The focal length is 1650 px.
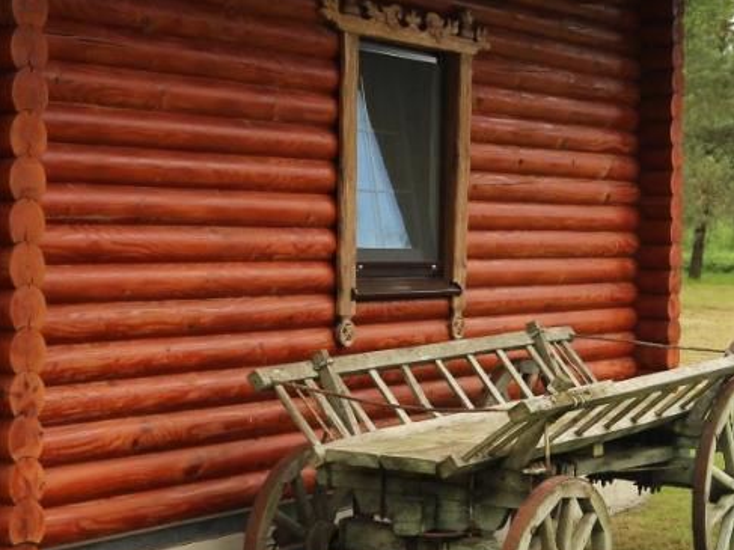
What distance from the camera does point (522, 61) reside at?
9747 millimetres

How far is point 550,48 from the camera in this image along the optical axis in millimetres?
10023

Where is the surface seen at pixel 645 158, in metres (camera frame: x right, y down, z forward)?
(1.89, -0.78, 11.16)

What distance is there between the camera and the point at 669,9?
1080 centimetres

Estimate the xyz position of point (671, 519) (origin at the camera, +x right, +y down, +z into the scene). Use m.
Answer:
(2.03, 1.63, 10.87)

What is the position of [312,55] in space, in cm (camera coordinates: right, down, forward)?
(-26, -106, 800)

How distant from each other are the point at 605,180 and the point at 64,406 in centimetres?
517

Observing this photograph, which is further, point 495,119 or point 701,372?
point 495,119

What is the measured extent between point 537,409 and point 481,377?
217cm

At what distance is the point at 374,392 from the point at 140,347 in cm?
185

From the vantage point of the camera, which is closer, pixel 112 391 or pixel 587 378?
pixel 112 391

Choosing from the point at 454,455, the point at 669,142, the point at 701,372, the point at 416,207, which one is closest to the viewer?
the point at 454,455

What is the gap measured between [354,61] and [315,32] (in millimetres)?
294

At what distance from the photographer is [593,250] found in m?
10.7

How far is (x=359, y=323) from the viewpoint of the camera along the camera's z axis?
8462 mm

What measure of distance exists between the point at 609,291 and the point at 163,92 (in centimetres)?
466

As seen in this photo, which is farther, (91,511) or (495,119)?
(495,119)

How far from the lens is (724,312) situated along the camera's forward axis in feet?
104

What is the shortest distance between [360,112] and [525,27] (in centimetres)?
168

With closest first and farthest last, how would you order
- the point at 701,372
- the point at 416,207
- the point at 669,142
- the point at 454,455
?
the point at 454,455 < the point at 701,372 < the point at 416,207 < the point at 669,142

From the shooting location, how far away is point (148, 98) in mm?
7001

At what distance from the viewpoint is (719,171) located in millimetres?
40851

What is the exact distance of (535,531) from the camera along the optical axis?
6.33 meters
